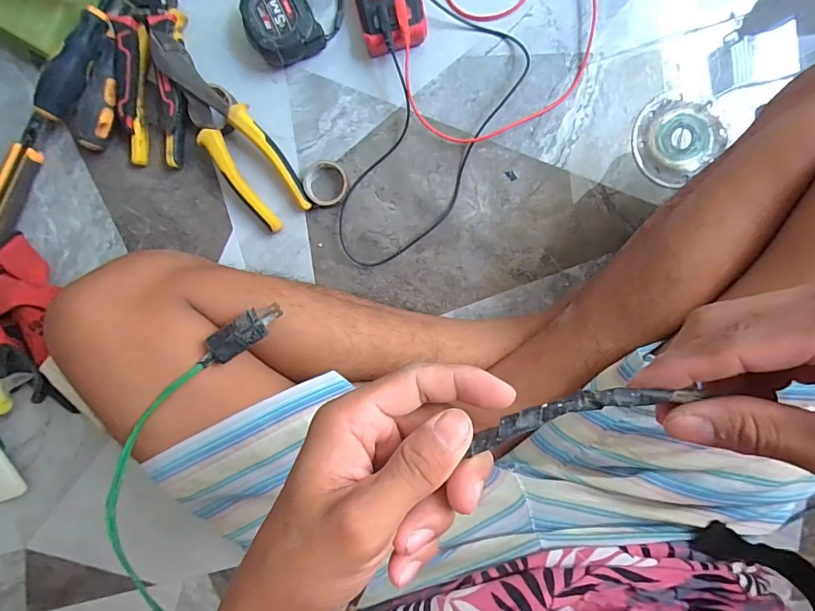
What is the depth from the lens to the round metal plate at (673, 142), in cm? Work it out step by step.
Opposite edges: (631, 142), (728, 142)
True size across the line of sight ≈ 9.5 cm
Apparent size = 728 - 631 = 97 px
Focal length ≈ 430 px
Distance from the camera = focal length × true size / apparent size = 430 × 9.5 / 97 = 42.1 cm
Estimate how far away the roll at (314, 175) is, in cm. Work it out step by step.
Opposite edges: (325, 160), (325, 207)
True size across the line of sight ≈ 4.7 cm
Apparent size = 207 - 160 = 47 px
Distance from the camera = focal length × true size / apparent size = 430 × 4.7 / 47 = 43.0 cm
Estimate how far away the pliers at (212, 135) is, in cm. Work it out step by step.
Opposite edges: (168, 34), (301, 209)
True size across the line of sight ≈ 21.5 cm
Apparent size = √((301 - 168)² + (209 - 34)²) = 220 px
Distance from the camera = focal length × true size / apparent size = 430 × 21.5 / 220 = 42.0 cm
